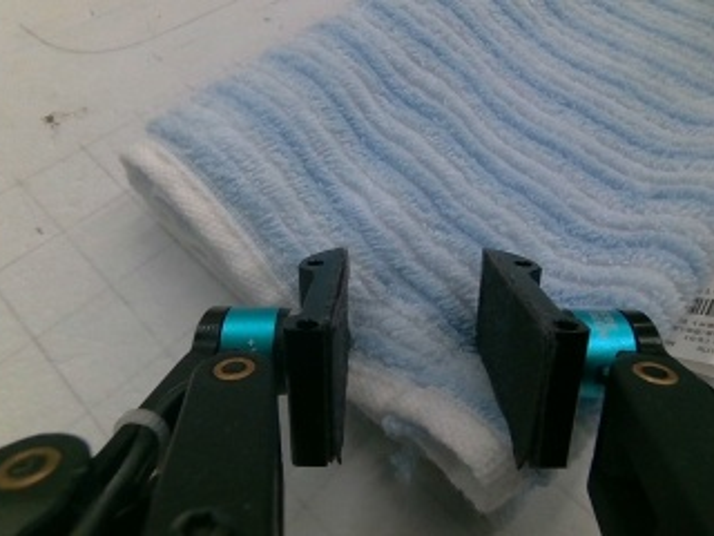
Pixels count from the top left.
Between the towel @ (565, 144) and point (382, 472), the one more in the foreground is point (382, 472).
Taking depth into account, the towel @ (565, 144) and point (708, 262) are 5 cm apart.
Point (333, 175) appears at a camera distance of 13 cm.
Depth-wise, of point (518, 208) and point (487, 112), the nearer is point (518, 208).
